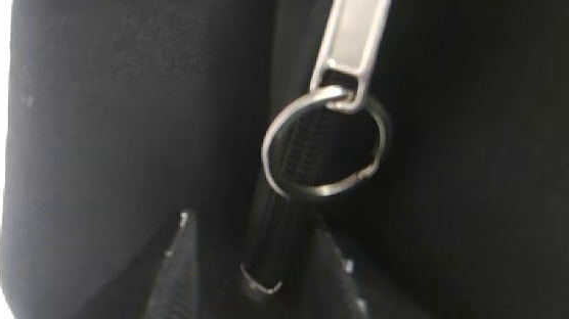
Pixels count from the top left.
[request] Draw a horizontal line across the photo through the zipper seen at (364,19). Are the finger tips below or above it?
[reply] below
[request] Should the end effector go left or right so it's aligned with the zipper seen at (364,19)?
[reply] right
